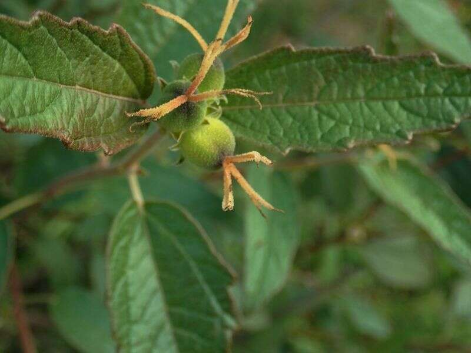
Measured from the camera, the closer of the cluster of green fruit at x=196, y=117 and the green leaf at x=269, y=238 is the cluster of green fruit.
The camera is separated from pixel x=351, y=69 by 5 in.
Of pixel x=345, y=124 and pixel x=133, y=218, the one in front from the camera's view is pixel x=345, y=124.
The distance between the camera and the green fruit at x=208, y=143 comes out to 5 in.
From where the picture was taken, pixel x=167, y=30 is about 6 in away.
Measured point to point, the green leaf at x=269, y=238 and the green fruit at x=208, y=143 are 3 in apart.
